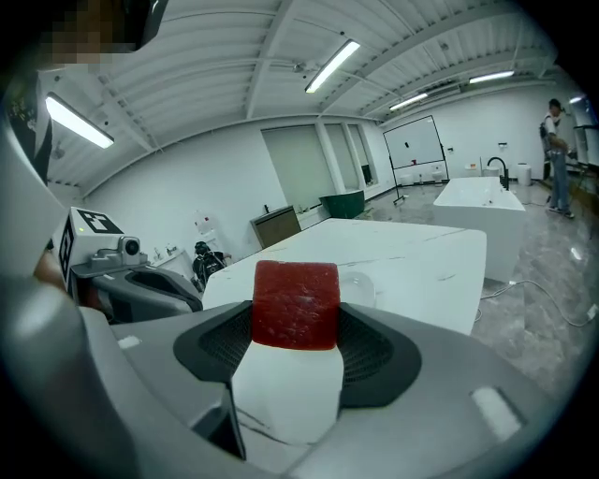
<question>Which object lies further away from the lens, pixel (298, 246) or pixel (192, 130)?</question>
<answer>pixel (192, 130)</answer>
<question>What depth does the camera see pixel (282, 235) at?</question>
<answer>8.9 feet</answer>
<question>Which is nearer in depth, pixel (419, 295) or pixel (361, 194)?</question>
<answer>pixel (419, 295)</answer>
<question>Which one is more distant from the lens: pixel (191, 248) or pixel (345, 107)?</question>
<answer>pixel (345, 107)</answer>
<question>How far is pixel (345, 107) from pixel (298, 246)?</question>
<answer>15.3 feet</answer>
<question>how far is pixel (191, 248) from pixel (282, 235) in real life</question>
<answer>6.0 feet</answer>
